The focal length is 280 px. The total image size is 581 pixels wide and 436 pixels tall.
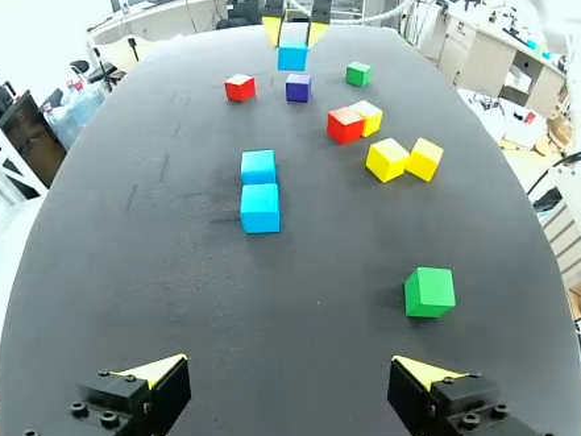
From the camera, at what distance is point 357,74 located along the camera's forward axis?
38.7 cm

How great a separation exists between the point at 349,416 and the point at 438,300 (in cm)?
10.6

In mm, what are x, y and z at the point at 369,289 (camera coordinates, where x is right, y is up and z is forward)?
(64, -56, 211)

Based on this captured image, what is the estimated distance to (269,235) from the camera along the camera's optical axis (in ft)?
0.794

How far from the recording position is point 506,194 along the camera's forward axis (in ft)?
0.905

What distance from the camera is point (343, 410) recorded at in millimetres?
158

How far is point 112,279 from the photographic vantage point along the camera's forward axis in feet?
0.714

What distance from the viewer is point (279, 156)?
301 millimetres

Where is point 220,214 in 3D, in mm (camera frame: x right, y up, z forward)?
(-66, 5, 257)

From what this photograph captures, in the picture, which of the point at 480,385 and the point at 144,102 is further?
the point at 144,102

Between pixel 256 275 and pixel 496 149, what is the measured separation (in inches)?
15.37

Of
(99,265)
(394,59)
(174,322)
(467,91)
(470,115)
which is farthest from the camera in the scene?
(467,91)

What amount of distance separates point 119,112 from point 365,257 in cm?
45.9

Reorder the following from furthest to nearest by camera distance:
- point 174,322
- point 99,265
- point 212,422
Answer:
point 99,265 → point 174,322 → point 212,422

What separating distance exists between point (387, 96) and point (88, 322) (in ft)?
1.577

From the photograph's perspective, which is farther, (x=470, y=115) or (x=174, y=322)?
(x=470, y=115)

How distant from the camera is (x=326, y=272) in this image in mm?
221

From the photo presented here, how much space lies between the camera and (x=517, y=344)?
0.565 ft

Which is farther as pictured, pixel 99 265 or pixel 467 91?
pixel 467 91

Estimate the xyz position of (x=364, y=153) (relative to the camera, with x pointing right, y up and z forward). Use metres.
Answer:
(0.083, 0.075, 0.304)

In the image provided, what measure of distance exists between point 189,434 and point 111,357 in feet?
0.307

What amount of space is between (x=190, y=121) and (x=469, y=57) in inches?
78.47

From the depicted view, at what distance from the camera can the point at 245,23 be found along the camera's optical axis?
6.080ft
